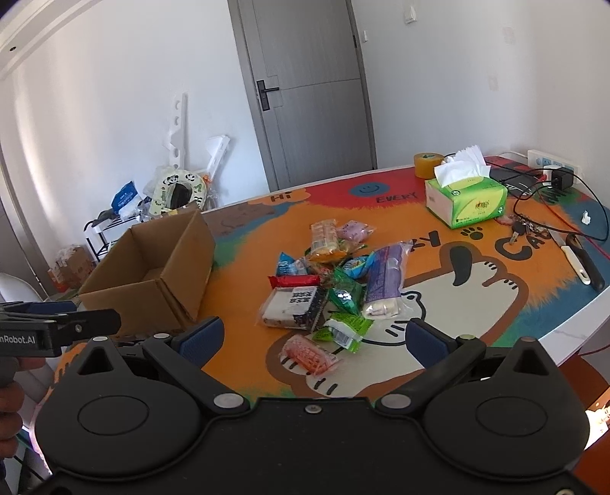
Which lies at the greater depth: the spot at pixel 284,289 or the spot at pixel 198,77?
Probably the spot at pixel 198,77.
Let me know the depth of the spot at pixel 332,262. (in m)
Its depth is about 0.389m.
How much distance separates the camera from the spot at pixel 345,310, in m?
Estimated at 0.315m.
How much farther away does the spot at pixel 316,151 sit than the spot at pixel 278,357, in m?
by 1.747m
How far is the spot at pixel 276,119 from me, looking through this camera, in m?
It's about 1.869m away.
